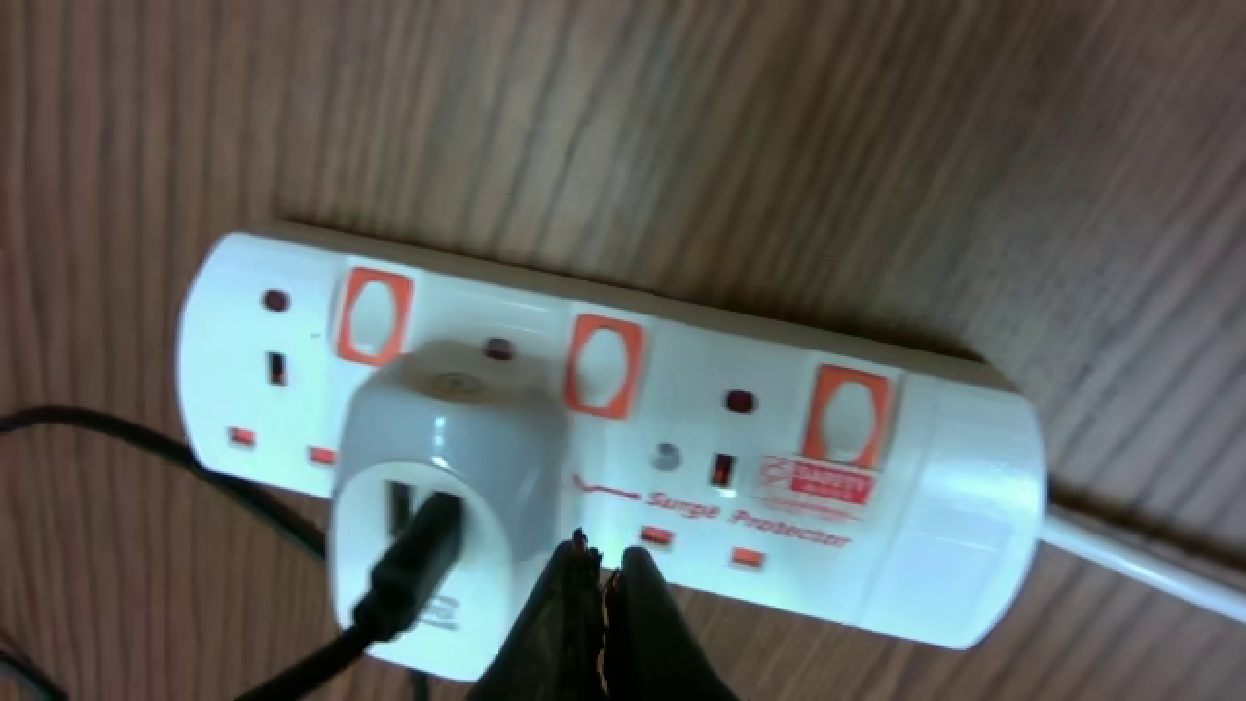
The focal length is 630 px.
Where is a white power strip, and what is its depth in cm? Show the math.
Position in the image: (810, 458)
Edge pixels: (179, 337), (1039, 521)
Size in pixels = sqrt((1039 - 179)^2 + (521 - 337)^2) = 879 px
Real size ≈ 20.3 cm
Depth = focal length * real size / size in pixels = 630 * 20.3 / 879 = 14.5 cm
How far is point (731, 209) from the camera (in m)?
0.148
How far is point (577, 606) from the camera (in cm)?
7.4
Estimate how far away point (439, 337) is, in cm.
14.4
